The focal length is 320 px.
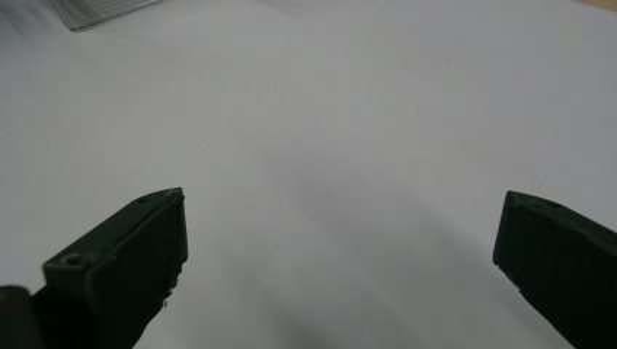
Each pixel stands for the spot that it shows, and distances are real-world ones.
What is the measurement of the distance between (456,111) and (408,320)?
138 mm

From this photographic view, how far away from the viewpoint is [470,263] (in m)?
0.142

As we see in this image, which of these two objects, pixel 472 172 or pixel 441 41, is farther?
pixel 441 41

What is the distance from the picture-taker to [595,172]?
0.171 meters

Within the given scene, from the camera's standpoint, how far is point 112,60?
0.835ft

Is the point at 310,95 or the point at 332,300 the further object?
the point at 310,95

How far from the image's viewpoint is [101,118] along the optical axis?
0.211 meters

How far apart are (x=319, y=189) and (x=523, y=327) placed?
10.6 centimetres

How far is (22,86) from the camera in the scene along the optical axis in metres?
0.237

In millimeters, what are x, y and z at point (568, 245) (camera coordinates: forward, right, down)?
(69, 57, 16)

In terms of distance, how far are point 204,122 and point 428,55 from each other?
17.6cm

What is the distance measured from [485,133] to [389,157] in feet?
0.211

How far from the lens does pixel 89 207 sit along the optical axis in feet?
0.549

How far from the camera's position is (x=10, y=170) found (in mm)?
185

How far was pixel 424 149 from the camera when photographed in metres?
0.185

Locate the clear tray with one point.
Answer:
(102, 12)

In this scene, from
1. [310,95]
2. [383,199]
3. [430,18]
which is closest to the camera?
[383,199]

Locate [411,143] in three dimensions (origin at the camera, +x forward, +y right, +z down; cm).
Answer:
(18.9, 6.1, -1.9)
